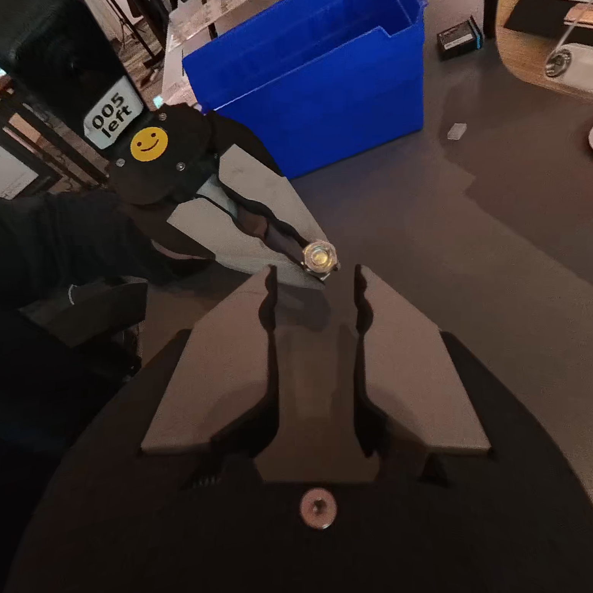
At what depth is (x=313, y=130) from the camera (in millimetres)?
304

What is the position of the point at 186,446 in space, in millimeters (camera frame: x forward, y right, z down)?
(64, -22, 31)

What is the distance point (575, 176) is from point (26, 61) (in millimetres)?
323

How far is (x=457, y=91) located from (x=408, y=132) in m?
0.073

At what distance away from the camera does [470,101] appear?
298 millimetres

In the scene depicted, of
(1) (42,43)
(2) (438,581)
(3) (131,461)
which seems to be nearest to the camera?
(2) (438,581)

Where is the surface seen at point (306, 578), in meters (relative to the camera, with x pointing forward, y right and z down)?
(0.042, 0.002, 0.039)

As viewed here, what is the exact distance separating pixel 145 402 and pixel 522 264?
0.229 meters

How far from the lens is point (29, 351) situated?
335mm

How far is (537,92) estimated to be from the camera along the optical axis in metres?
0.265

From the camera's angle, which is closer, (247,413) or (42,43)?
(247,413)

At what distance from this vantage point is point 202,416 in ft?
0.229

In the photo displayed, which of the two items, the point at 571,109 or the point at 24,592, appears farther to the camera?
the point at 571,109

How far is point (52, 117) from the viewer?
14.618 feet

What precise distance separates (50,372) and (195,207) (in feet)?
0.930

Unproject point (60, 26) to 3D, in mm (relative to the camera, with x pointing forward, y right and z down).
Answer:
(135, -97, -112)

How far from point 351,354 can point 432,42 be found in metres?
0.422

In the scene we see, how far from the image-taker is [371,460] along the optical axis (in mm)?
180

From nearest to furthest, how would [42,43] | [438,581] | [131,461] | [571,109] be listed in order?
1. [438,581]
2. [131,461]
3. [42,43]
4. [571,109]

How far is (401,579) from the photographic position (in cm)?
4.2

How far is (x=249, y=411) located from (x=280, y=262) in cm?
11.1

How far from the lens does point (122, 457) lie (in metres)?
0.063
